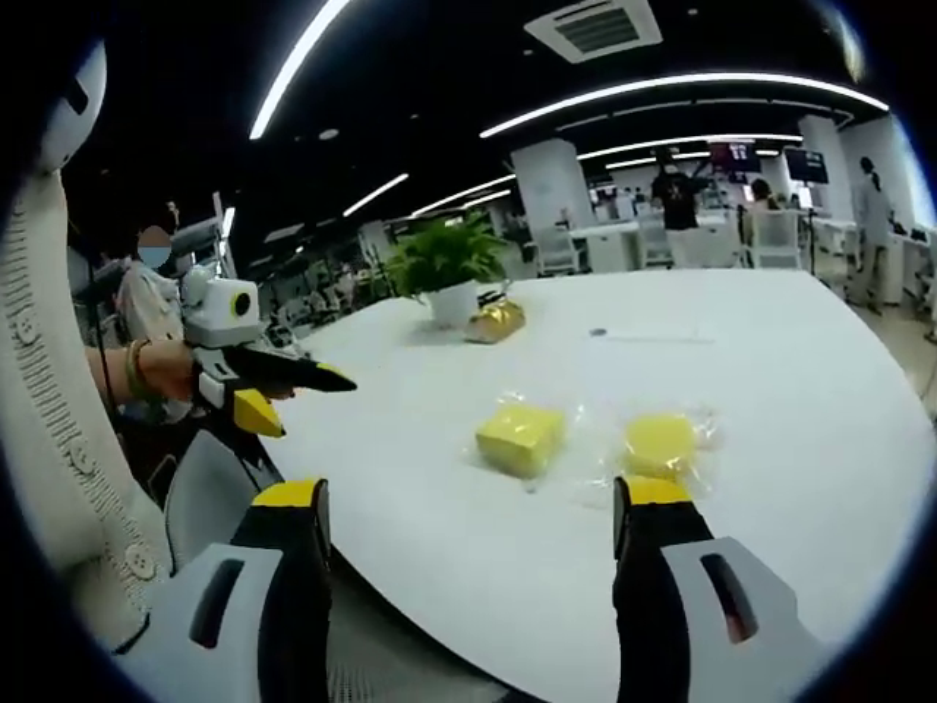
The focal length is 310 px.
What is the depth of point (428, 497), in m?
0.33
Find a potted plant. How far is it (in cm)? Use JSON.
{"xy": [441, 264], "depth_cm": 80.0}
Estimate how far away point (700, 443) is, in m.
0.26
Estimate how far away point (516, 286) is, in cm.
131.6
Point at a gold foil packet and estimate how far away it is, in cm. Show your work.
Location: (499, 318)
Edge pixels: (469, 339), (519, 306)
Size in pixels = √((519 - 469)² + (339 - 306)²) = 60 px
Real size ≈ 15.3 cm
Distance = focal length × real size / size in pixels = 310 × 15.3 / 60 = 79.0 cm
